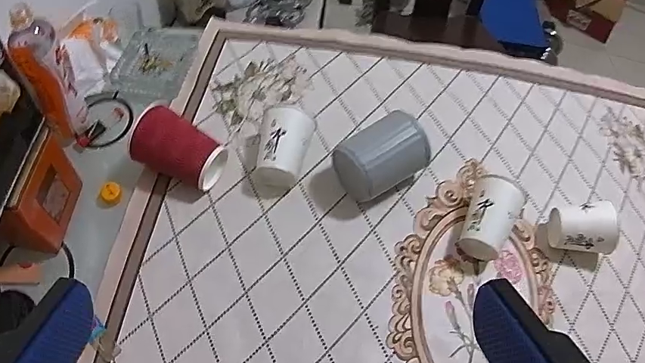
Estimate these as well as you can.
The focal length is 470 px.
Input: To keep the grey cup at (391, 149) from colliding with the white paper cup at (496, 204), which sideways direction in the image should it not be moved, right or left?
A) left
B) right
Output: B) right
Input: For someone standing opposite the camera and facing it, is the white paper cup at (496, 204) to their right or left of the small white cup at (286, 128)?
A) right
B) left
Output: B) left
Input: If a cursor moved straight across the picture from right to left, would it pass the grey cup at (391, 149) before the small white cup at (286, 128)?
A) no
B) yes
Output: B) yes
